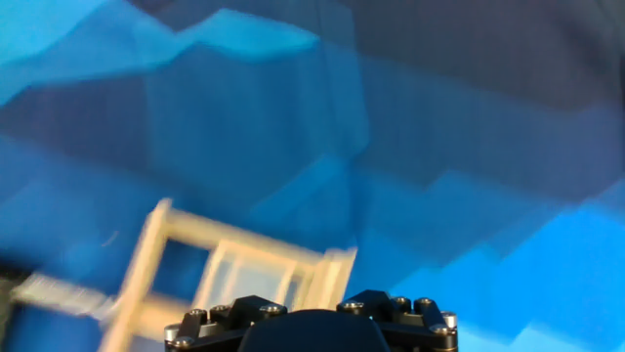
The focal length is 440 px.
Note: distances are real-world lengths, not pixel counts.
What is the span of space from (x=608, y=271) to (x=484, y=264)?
9.2 centimetres

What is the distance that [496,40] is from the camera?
1.080 feet

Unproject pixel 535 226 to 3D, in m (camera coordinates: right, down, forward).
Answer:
(0.161, 0.033, 0.326)

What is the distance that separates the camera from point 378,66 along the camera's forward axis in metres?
0.33

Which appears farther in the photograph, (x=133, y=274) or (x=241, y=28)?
(x=241, y=28)

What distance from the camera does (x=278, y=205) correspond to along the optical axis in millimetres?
324

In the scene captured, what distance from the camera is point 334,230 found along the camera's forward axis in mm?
324

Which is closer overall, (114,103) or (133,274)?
(133,274)

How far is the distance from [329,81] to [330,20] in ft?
0.15

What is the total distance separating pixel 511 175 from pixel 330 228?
0.456ft

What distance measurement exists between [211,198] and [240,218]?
0.086ft

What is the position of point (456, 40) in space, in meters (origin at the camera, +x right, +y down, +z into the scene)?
(0.104, -0.105, 0.329)

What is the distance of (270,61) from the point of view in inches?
12.90

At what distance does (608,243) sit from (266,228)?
253 mm

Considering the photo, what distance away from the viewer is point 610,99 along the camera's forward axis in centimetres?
32.8

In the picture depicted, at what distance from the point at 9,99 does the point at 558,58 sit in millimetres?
407

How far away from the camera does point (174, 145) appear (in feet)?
1.07

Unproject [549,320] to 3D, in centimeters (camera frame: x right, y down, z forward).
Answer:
(17.1, 10.1, 32.4)

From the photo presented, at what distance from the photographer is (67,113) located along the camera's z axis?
0.32 m

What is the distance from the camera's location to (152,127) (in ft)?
1.07

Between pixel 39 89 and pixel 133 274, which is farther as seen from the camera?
pixel 39 89
